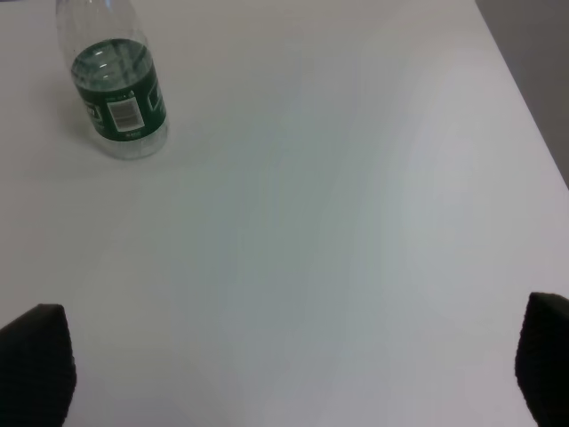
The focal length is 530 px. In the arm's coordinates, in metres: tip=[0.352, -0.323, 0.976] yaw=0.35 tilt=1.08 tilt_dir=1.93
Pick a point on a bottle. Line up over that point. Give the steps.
Bottle: at (103, 44)
Going straight down, the gripper lands: below the image
Error right in the image ≈ -0.128 m
Error up in the image ≈ 0.279 m
Image right, in the arm's axes = (cos(yaw), sin(yaw)) = (cos(0.35), sin(0.35)) = (0.939, 0.343)
Image up, in the arm's axes = (-sin(yaw), cos(yaw)) = (-0.343, 0.939)
Move = error right · image right + error up · image up = -0.128 · (0.939, 0.343) + 0.279 · (-0.343, 0.939) = (-0.216, 0.218) m
New position = tip + move = (0.352, -0.323) + (-0.216, 0.218) = (0.136, -0.105) m
Distance to move = √((-0.216)² + 0.218²) = 0.307 m
Lined up before the move (within 0.02 m)? 0.307 ≥ 0.02, so no
